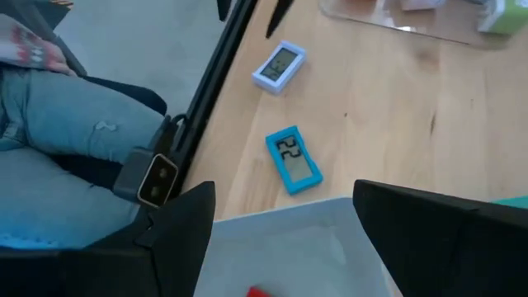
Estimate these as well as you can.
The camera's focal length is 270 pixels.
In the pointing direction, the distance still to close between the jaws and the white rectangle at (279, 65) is 226 mm.
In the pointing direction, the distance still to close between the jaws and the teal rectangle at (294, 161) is 145 mm.
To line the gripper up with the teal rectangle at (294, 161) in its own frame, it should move 19 mm to the right and 49 mm down.
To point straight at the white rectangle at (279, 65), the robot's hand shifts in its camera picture up.
